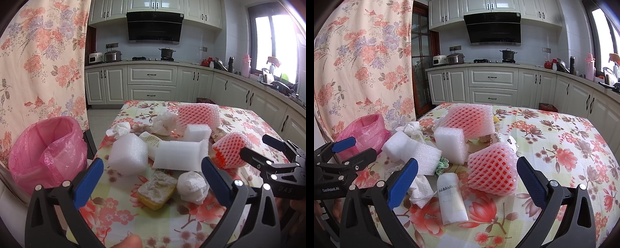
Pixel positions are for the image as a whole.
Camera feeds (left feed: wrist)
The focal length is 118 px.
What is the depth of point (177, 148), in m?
0.195
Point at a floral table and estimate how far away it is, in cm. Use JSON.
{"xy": [119, 216], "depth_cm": 15.2}
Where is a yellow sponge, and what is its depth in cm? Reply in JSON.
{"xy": [157, 189], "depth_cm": 17.3}
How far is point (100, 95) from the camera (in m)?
1.795
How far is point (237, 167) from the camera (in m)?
0.211
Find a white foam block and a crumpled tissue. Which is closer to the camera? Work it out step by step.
White foam block: at (128, 152), depth ≈ 19.4 cm
Crumpled tissue: at (192, 185), depth ≈ 14.0 cm
Comparison: 14.0 < 19.4
Closer: crumpled tissue
